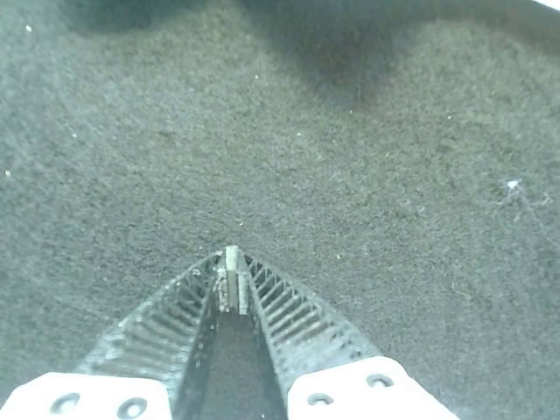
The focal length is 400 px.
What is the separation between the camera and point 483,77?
0.133m

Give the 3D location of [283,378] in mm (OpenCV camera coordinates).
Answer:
(3, 35, 81)

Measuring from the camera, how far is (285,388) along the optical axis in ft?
0.257

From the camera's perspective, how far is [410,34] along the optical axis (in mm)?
133

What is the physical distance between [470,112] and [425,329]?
2.93 inches

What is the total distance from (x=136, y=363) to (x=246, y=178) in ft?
0.224

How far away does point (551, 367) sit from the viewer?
136 mm

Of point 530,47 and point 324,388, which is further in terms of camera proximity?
point 530,47

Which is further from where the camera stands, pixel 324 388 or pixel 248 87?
pixel 248 87

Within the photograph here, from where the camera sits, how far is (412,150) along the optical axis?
0.440ft

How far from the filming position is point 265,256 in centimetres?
13.3

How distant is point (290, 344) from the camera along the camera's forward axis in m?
0.090

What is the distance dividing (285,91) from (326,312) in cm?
7.3

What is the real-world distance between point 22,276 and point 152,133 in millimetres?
64

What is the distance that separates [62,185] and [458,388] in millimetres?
149

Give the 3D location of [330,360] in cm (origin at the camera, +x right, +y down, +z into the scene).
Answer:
(1.3, 3.3, 8.5)

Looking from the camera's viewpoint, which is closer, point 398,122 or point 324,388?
point 324,388

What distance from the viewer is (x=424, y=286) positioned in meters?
0.135

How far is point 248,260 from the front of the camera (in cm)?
12.1

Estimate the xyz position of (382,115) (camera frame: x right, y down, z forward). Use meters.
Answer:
(0.038, -0.030, 0.134)

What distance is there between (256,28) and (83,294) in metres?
0.105
